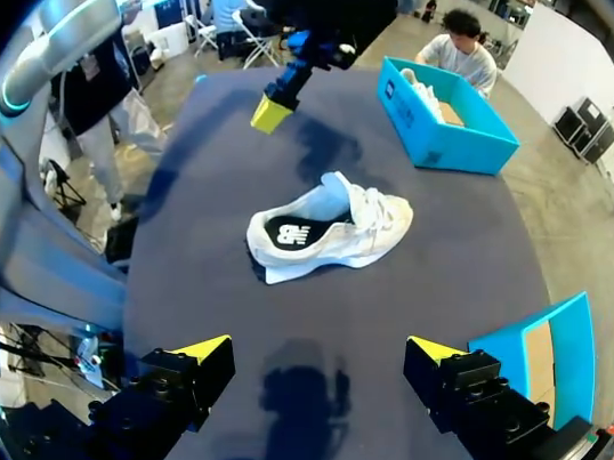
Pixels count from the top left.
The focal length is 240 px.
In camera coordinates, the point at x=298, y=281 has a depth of 0.392 m.
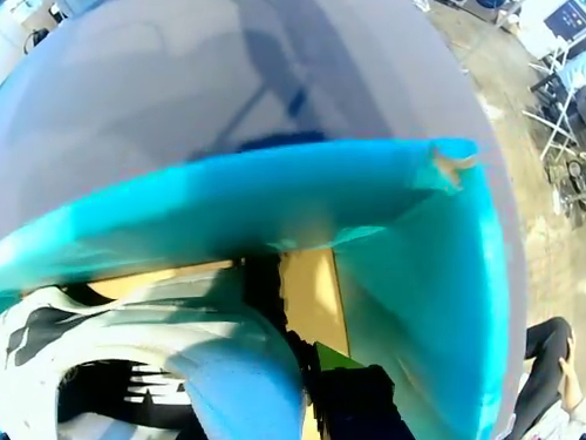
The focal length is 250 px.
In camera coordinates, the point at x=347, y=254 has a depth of 0.139 m.
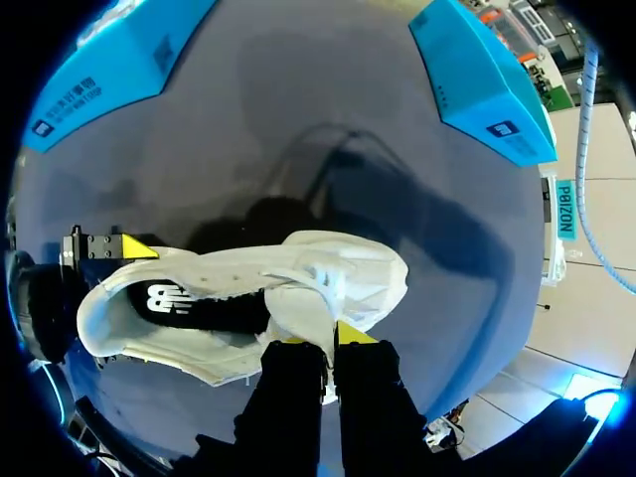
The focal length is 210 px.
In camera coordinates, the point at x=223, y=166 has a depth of 0.179 m.
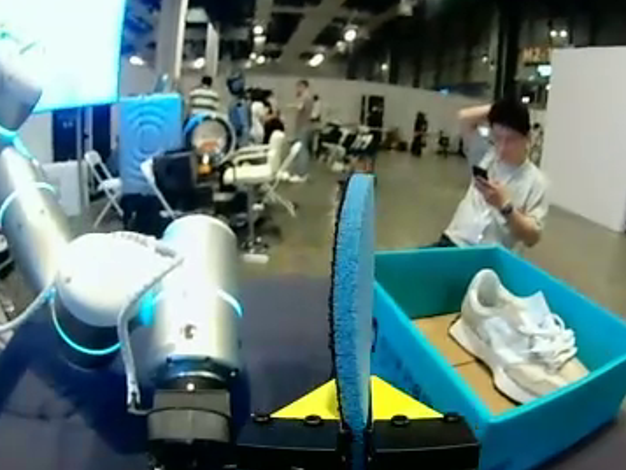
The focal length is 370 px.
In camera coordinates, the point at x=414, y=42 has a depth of 6.718 m.
